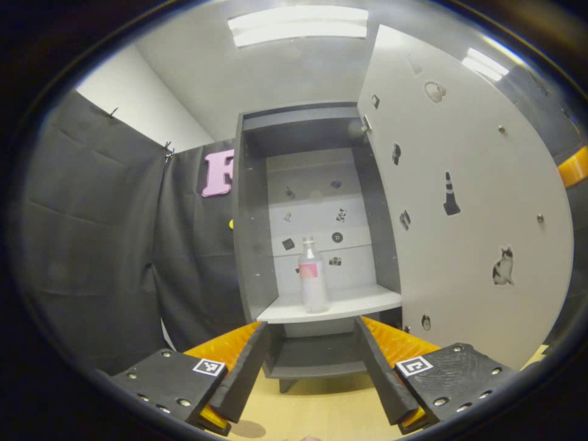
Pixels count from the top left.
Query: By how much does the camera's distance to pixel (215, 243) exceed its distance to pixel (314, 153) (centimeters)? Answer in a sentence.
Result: Pixel (215, 243) sits deeper in the scene than pixel (314, 153), by 14.4 centimetres.
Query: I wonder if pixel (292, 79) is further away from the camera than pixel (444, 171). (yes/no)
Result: yes
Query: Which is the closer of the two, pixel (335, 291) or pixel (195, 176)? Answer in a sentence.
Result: Between pixel (335, 291) and pixel (195, 176), the one that comes first in depth is pixel (335, 291).
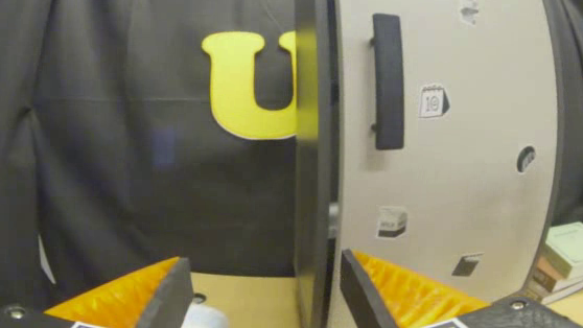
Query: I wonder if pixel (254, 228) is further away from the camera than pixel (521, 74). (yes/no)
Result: yes
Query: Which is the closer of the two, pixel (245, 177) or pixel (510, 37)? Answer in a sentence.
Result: Between pixel (245, 177) and pixel (510, 37), the one that comes first in depth is pixel (510, 37).
